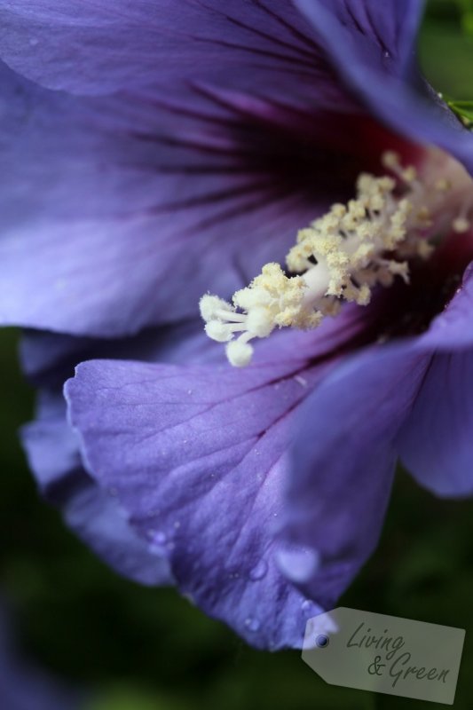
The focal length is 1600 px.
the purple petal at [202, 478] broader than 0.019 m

Yes

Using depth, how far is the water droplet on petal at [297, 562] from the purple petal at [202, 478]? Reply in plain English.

The distance from the water droplet on petal at [297, 562] to the purple petal at [202, 478] is 0.024 m.

